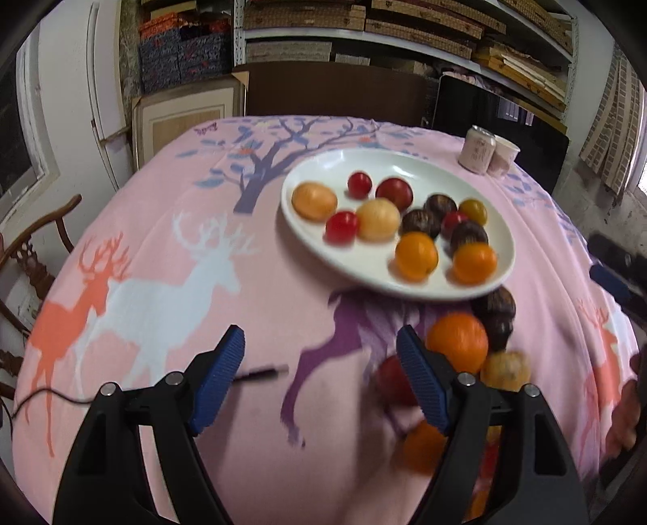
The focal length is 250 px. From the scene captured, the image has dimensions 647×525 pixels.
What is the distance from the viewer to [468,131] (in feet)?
1.23

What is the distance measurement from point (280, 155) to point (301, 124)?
0.18 metres

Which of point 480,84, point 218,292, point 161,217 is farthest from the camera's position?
point 480,84

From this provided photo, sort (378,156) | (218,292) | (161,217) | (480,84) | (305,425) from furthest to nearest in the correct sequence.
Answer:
1. (480,84)
2. (378,156)
3. (161,217)
4. (218,292)
5. (305,425)

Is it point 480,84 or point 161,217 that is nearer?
point 161,217

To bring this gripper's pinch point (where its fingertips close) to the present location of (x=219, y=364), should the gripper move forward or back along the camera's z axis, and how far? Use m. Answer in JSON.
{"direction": "back", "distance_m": 0.045}

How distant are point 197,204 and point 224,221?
5.1cm

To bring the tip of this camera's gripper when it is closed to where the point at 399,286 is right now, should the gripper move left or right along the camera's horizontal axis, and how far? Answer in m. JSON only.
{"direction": "right", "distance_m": 0.052}

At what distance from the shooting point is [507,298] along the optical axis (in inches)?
6.82

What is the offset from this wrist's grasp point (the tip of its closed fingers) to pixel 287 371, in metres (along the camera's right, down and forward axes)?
(-0.021, 0.034, 0.021)

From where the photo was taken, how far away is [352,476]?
106 mm

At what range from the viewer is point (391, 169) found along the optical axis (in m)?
0.32

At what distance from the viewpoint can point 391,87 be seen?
0.88 metres

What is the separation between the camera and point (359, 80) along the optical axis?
0.87 metres

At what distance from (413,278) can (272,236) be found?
135mm

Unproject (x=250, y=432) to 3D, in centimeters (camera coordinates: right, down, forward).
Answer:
(-4.2, 10.0, 12.1)

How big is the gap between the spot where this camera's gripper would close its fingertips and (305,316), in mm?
52

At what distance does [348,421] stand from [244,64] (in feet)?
4.17

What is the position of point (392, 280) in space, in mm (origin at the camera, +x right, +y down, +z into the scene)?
(59, 12, 196)

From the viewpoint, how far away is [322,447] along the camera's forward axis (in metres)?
0.12

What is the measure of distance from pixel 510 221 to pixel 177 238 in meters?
0.45

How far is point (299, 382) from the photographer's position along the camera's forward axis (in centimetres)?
14.7

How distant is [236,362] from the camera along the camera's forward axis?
0.10 meters

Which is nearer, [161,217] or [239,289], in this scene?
[239,289]

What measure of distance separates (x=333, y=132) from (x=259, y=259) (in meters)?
0.37

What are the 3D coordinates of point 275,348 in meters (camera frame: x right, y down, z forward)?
(-0.030, 0.056, 0.162)

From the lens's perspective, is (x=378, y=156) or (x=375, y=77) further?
(x=375, y=77)
